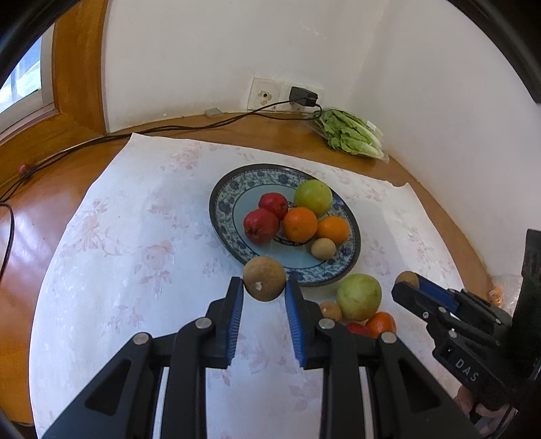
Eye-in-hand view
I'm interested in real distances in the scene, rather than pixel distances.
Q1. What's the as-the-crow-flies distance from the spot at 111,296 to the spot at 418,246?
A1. approximately 0.417 m

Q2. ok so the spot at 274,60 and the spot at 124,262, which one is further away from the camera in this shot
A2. the spot at 274,60

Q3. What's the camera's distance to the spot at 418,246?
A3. approximately 0.277 m

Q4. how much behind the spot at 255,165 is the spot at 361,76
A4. approximately 0.250 m

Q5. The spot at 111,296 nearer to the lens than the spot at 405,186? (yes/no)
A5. yes

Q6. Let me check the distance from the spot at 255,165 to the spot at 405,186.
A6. approximately 0.379 m

